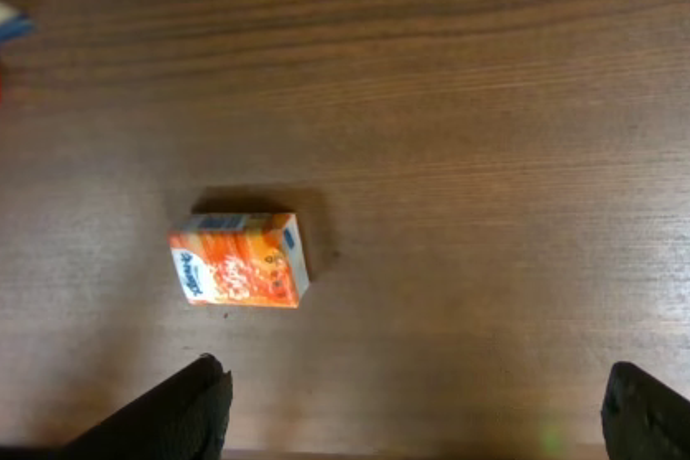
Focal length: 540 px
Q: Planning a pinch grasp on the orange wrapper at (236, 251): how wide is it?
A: 5.4 centimetres.
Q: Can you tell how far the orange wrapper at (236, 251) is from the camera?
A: 30.7 centimetres.
